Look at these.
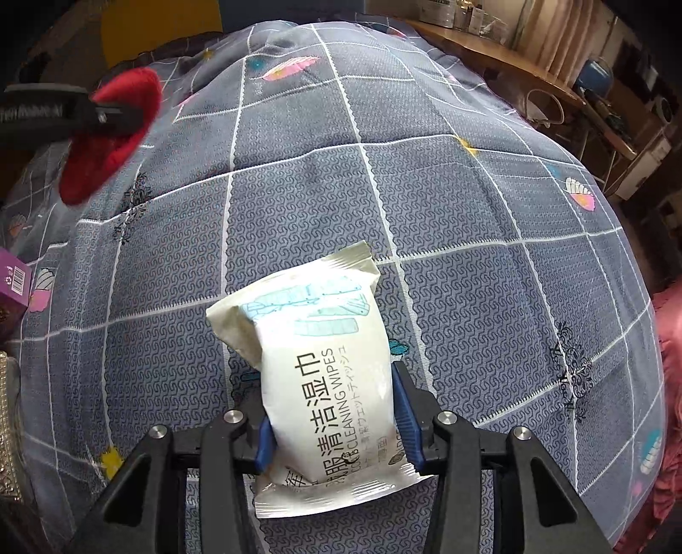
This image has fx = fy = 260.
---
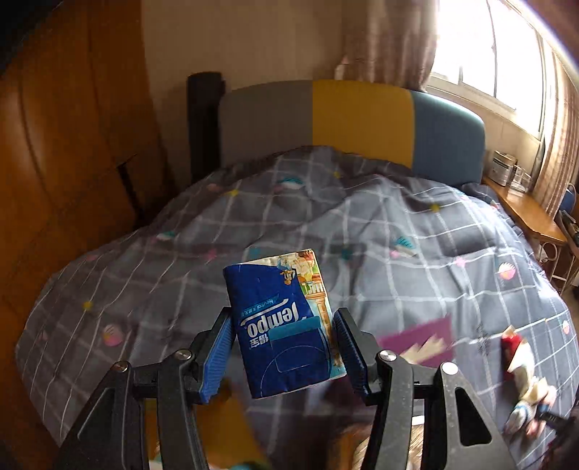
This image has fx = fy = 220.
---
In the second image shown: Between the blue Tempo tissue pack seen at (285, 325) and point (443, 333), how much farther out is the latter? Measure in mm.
about 73mm
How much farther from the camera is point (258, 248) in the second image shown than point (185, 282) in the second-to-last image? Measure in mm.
285mm
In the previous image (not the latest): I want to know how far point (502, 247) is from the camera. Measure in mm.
about 156mm
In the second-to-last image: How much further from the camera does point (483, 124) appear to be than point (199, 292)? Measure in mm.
about 67mm
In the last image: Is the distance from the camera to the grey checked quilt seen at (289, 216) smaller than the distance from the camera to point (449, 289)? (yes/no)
no
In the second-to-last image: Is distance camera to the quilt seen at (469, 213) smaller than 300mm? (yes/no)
yes
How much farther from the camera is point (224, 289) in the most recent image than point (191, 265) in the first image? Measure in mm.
256mm
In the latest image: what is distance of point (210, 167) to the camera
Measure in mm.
about 916mm
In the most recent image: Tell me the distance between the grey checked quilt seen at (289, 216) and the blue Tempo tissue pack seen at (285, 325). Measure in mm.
about 443mm
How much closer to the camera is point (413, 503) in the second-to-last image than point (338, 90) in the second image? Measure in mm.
523mm
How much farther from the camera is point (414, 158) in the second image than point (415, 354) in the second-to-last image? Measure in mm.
537mm
